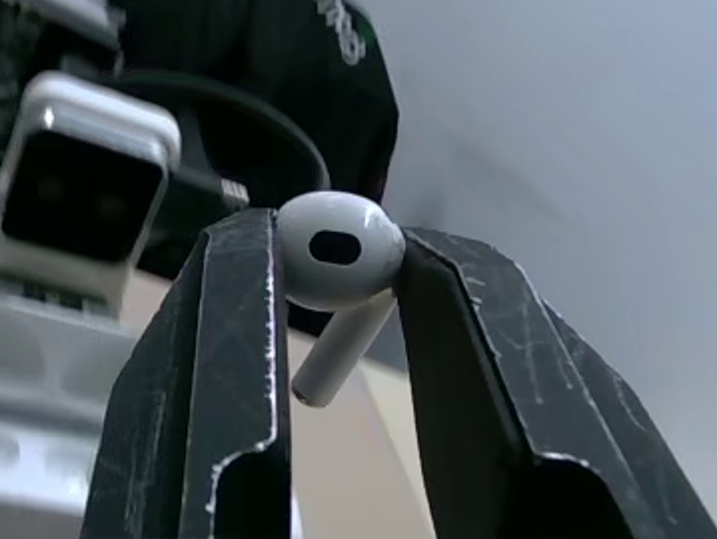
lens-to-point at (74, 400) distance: 15.8 centimetres
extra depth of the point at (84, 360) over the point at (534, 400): 12.0 centimetres
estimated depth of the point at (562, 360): 7.0 centimetres
